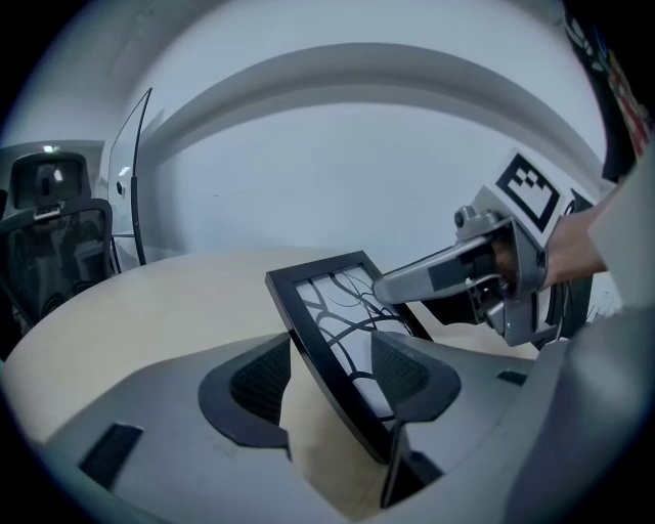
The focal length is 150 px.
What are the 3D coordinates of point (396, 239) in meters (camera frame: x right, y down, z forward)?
(0.247, -0.078, 0.533)

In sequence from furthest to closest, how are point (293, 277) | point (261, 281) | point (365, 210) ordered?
point (365, 210), point (261, 281), point (293, 277)

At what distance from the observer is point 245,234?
2.185ft

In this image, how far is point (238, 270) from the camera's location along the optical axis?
37.8 centimetres

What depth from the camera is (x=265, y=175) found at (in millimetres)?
566

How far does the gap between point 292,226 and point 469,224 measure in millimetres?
569

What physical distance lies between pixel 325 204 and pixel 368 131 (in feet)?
1.024

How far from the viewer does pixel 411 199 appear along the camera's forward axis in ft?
1.580

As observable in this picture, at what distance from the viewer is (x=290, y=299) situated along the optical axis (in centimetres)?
10.0

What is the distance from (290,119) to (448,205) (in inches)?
27.20

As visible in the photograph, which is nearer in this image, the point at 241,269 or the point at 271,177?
the point at 241,269

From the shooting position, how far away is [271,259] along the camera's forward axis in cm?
46.1

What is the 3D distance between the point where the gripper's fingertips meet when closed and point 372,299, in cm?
3.7

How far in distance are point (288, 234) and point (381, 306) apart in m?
0.560

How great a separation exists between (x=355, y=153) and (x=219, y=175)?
2.113ft

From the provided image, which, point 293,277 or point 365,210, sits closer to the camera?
point 293,277

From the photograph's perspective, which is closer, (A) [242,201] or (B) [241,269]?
(B) [241,269]

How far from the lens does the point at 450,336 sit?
10.41 inches

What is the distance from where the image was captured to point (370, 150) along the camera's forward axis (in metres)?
0.465

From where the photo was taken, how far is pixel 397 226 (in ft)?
1.704

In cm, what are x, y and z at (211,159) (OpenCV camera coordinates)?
(-59.9, -52.4, 59.2)

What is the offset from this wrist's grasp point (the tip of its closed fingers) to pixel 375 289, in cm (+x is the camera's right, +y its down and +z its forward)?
(3.0, -3.0, 1.3)

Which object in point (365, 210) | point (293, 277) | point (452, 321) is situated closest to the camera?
point (293, 277)

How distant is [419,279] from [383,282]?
30 mm

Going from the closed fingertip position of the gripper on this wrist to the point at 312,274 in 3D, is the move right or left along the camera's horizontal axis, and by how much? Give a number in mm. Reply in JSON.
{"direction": "left", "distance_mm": 20}

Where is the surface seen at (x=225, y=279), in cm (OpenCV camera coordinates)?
(-24.4, 4.4, 32.6)

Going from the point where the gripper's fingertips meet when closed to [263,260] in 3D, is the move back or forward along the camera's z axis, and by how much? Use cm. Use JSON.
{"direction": "forward", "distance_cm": 34.4}
